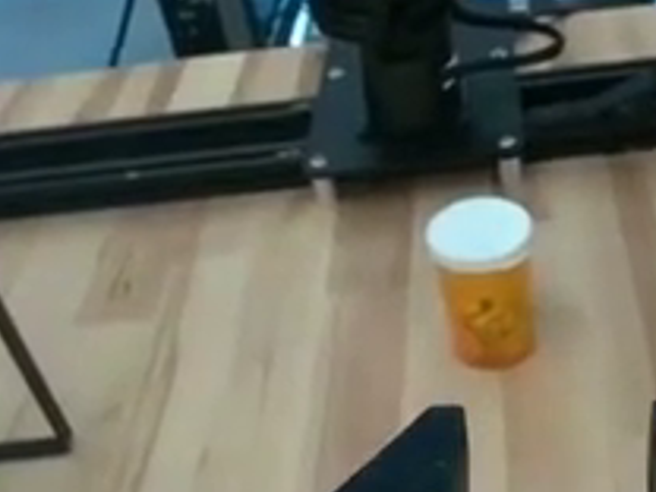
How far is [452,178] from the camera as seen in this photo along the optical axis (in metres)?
0.585

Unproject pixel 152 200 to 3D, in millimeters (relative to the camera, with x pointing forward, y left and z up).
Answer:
(626, 101, 27)

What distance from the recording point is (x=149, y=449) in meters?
0.462

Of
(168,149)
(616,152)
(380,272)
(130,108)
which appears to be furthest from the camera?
(130,108)

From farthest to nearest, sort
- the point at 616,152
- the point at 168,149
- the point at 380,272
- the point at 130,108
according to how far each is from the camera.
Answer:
1. the point at 130,108
2. the point at 168,149
3. the point at 616,152
4. the point at 380,272

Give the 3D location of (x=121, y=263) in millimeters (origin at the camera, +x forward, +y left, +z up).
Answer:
(583, 111, -10)

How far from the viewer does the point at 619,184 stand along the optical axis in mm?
550

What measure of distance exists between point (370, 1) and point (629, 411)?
252 millimetres

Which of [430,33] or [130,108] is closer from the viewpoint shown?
[430,33]

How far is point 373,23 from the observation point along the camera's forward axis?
545mm

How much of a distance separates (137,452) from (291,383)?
7.4 centimetres

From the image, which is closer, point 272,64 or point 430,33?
point 430,33

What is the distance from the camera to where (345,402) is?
18.10 inches

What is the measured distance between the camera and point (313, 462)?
436 mm

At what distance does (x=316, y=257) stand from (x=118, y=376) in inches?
4.68

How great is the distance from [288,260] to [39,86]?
12.81 inches

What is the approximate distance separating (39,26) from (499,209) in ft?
8.978

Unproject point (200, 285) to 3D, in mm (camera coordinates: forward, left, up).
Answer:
(553, 65, -21)

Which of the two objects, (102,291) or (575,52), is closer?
(102,291)

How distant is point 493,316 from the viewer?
44.2 cm

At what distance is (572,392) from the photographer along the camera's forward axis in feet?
1.429

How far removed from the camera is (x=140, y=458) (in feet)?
1.501
